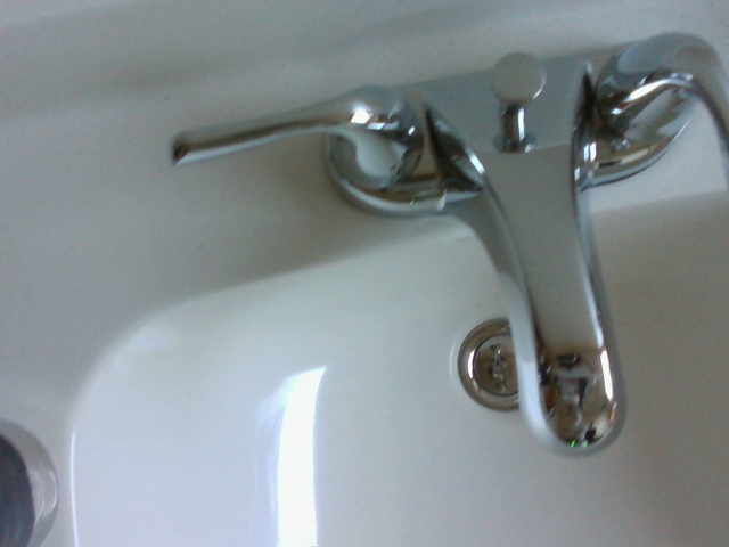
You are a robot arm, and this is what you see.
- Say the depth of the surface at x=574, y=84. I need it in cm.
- about 26.1 centimetres
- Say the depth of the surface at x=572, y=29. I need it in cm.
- about 27.9 centimetres
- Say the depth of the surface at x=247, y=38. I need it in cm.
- about 28.6 centimetres
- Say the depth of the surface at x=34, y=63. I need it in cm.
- about 28.8 centimetres
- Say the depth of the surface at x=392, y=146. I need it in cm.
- about 25.4 centimetres
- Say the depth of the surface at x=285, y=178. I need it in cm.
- about 28.5 centimetres
